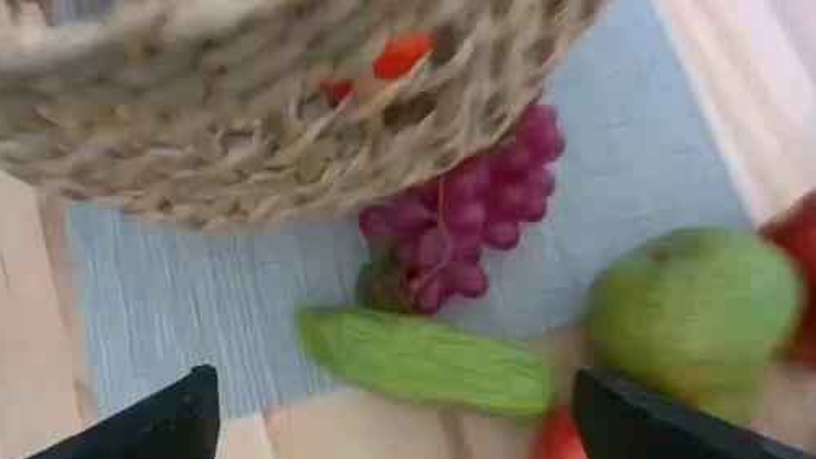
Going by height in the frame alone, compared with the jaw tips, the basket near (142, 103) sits higher.
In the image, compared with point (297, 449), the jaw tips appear higher.
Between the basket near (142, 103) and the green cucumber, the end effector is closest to the basket.
